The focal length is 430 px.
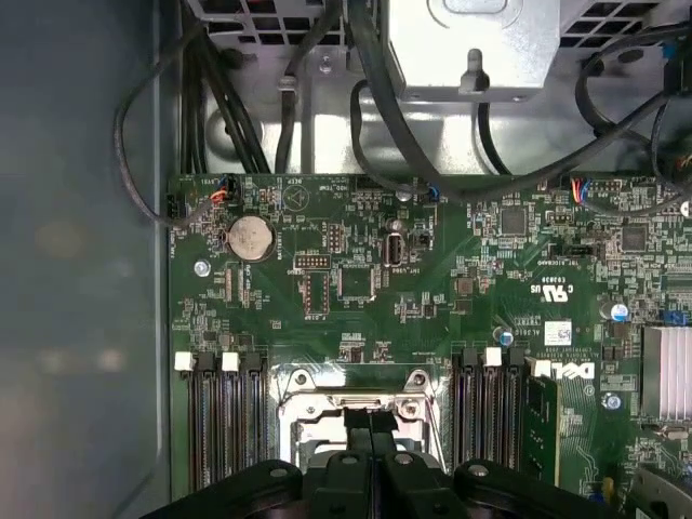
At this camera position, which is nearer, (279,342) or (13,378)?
(13,378)

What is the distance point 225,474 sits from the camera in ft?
0.668

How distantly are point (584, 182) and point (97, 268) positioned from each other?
7.81 inches

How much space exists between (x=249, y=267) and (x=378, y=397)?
8.7 centimetres

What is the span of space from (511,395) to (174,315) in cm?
16.6

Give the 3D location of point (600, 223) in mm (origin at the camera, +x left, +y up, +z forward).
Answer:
(-123, 20, 204)

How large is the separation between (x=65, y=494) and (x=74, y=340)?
0.157ft

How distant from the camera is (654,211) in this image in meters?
0.203

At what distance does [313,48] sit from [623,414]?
0.770 feet

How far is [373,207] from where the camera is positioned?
204mm

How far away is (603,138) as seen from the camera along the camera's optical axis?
187 millimetres

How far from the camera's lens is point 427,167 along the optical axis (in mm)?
157

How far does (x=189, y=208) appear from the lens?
0.203 meters

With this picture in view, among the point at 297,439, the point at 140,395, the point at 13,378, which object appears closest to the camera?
the point at 13,378

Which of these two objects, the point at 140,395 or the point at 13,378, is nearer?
the point at 13,378

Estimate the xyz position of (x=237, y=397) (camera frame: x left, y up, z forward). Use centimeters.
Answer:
(5.2, -6.3, 20.3)

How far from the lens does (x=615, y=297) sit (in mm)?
205

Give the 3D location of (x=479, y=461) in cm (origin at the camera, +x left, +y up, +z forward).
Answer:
(-3.5, -5.1, 11.1)

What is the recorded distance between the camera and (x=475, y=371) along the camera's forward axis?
198 mm

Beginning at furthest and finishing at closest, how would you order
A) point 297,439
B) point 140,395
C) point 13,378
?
point 297,439, point 140,395, point 13,378

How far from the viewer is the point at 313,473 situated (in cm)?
11.1

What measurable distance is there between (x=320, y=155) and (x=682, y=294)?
0.190 m
